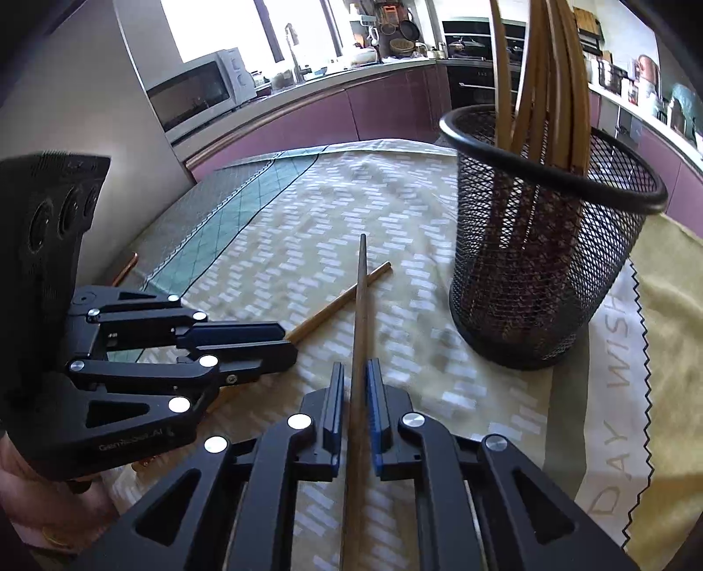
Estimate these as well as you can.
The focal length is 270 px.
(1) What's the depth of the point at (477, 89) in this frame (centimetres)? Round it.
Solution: approx. 141cm
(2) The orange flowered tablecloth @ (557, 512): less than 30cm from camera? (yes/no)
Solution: not in this picture
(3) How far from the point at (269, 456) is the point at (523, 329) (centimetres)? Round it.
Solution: approx. 10cm
